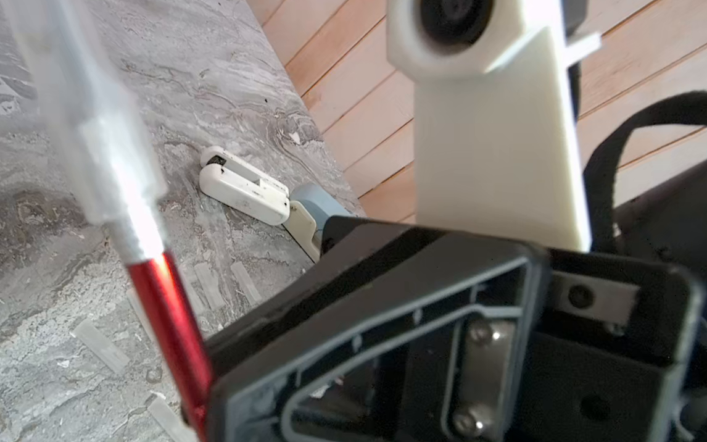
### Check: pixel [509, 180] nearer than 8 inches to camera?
yes

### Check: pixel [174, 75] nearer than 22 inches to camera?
yes

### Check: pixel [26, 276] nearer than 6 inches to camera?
no

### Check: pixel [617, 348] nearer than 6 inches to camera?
yes

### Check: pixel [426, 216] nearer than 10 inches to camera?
yes

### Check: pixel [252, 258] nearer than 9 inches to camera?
no

